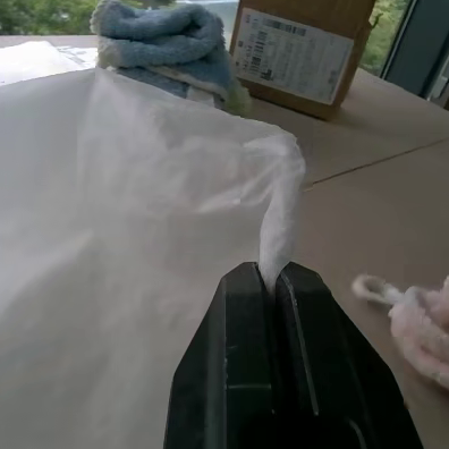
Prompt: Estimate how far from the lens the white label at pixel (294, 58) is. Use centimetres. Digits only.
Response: 45.6

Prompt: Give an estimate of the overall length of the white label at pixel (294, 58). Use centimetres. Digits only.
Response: 11.3

